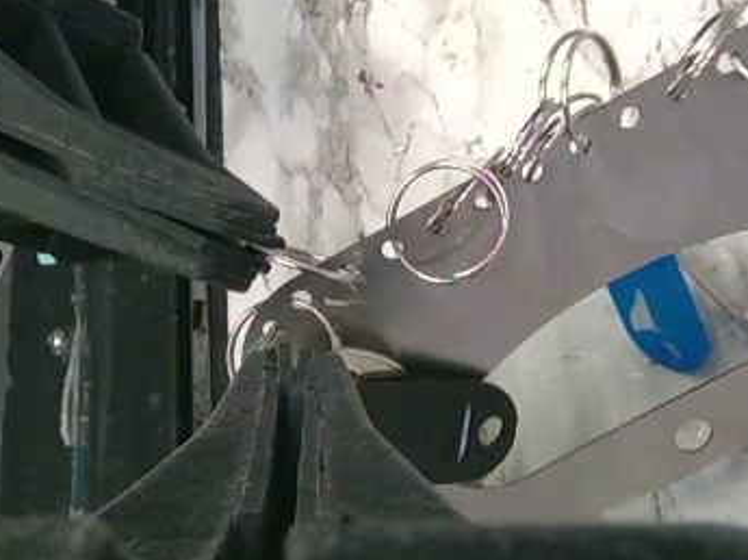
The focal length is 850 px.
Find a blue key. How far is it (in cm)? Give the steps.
Location: (658, 307)
Edges: (630, 335), (696, 307)
Apparent size = sqrt((696 - 630)^2 + (335 - 307)^2) = 72 px
Physical size: about 1.6 cm
Distance = focal length * physical size / apparent size = 850 * 1.6 / 72 = 18.9 cm
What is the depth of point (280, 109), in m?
0.327
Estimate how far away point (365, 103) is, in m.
0.297
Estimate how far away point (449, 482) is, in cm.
17.7
